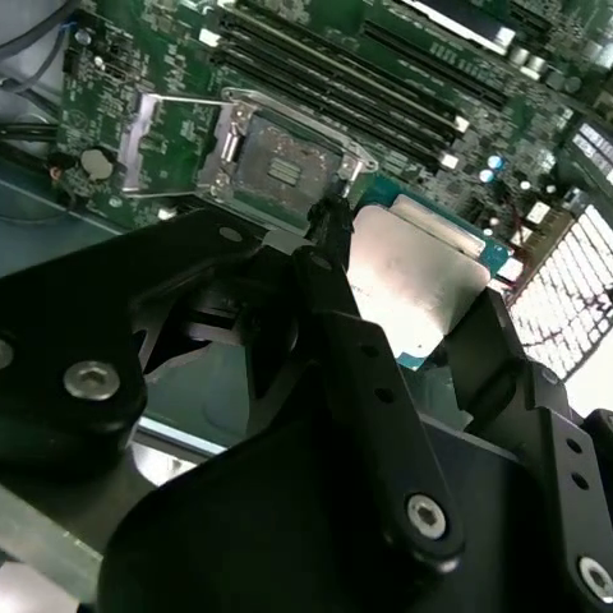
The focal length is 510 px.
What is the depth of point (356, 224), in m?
0.143
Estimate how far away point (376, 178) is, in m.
0.139
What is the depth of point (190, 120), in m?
0.312
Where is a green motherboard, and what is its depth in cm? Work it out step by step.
Position in the image: (238, 105)
Edges: (63, 115), (572, 115)
Size in the image = 572 − 63 = 509 px
Physical size ≈ 31.3 cm
Depth = focal length × physical size ÷ size in the image = 510 × 31.3 ÷ 509 = 31.4 cm
